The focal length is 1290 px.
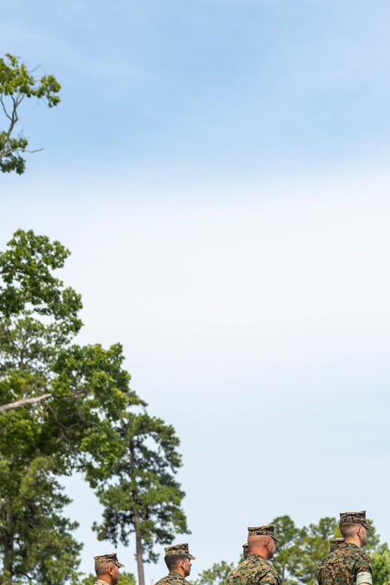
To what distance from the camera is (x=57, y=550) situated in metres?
65.1

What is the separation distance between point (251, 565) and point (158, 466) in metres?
63.2

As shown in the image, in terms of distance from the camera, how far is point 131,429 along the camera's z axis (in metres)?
75.5

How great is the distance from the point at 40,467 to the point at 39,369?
200 inches

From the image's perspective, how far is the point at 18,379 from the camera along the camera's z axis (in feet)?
134

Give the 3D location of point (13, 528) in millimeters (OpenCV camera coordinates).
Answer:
(-9024, 11752, 64323)

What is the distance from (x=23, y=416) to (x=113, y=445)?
3.34 meters

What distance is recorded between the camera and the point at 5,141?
3834 centimetres

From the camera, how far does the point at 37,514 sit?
66.2 meters

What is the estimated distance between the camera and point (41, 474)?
213ft

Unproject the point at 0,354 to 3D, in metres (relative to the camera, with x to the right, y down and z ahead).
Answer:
(-9.81, 3.14, 65.81)

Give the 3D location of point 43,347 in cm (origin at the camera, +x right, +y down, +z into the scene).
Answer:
(-768, 282, 6619)

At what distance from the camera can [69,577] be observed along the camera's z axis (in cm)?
6424

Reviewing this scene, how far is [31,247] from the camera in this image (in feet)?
126

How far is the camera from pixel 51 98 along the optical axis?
38703 millimetres
